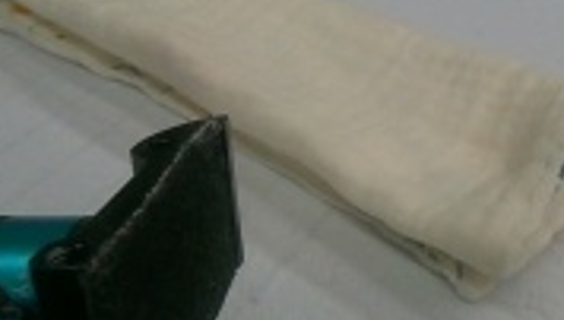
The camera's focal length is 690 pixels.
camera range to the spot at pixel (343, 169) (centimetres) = 17.7
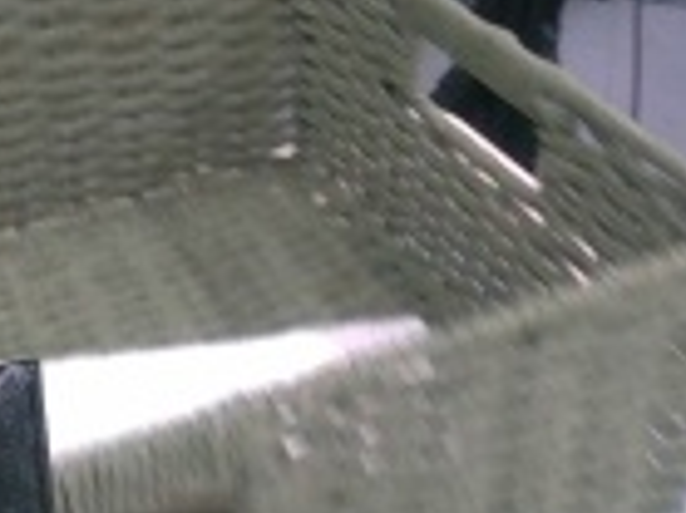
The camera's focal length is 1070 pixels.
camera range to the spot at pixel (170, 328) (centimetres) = 41.3
